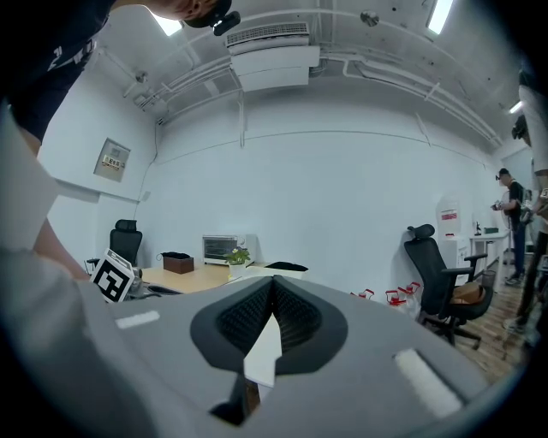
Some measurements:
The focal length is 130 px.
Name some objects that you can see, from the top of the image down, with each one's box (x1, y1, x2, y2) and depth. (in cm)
white toaster oven: [203, 234, 257, 266]; 99.3 cm
potted green plant: [225, 246, 250, 278]; 57.7 cm
brown tissue box: [163, 257, 194, 274]; 68.9 cm
black office chair: [265, 262, 308, 272]; 85.9 cm

